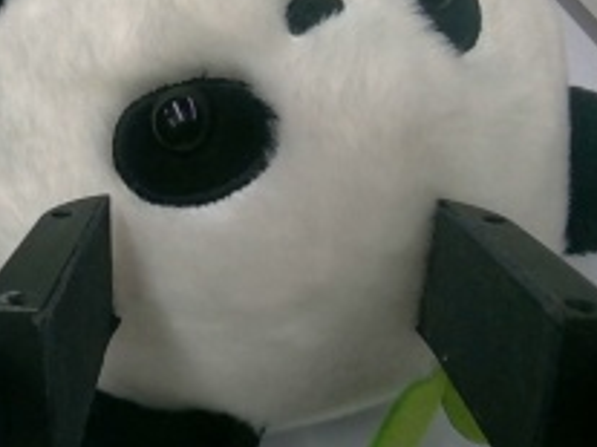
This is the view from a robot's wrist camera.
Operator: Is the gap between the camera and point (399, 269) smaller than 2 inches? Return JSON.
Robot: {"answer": false}
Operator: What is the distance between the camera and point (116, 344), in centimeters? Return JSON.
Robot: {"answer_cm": 11.0}
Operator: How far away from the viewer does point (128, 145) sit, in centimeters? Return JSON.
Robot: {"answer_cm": 10.2}
